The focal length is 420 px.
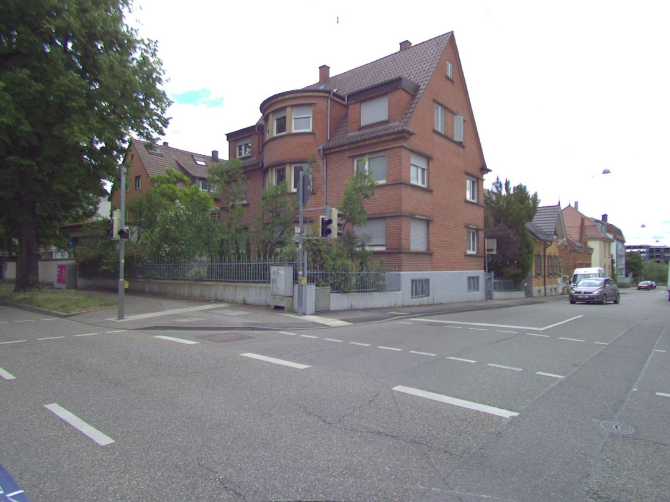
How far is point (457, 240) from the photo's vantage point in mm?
22125

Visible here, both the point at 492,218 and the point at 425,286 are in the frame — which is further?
the point at 492,218

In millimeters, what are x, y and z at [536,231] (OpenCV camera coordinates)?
(16349, -1489, 34975)

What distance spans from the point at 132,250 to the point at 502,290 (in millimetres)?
22203

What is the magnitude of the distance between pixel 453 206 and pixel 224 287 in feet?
41.3

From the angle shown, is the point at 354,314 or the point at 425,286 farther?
the point at 425,286

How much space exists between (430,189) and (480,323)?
8.25 m

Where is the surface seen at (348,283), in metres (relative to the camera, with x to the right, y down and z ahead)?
(0.47, 1.13, 14.92)

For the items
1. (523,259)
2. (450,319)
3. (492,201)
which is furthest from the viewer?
(492,201)

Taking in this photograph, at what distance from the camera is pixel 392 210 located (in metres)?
17.9

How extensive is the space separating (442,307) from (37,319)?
52.8 ft

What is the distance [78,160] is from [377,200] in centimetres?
1294

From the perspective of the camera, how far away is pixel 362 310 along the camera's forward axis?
15.1m

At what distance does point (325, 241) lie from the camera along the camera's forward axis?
464 inches

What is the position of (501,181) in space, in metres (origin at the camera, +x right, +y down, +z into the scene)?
(12.29, -5.03, 31.67)

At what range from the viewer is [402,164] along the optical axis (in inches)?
701

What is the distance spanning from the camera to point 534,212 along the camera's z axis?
31.4 metres

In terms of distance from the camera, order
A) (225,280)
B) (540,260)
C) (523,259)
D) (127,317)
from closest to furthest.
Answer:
(127,317)
(225,280)
(523,259)
(540,260)

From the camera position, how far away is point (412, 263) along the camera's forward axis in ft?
60.2

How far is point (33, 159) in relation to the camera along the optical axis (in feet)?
54.1

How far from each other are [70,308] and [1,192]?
230 inches

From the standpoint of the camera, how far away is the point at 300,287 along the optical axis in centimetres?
1352

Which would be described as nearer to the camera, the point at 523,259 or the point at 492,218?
the point at 523,259
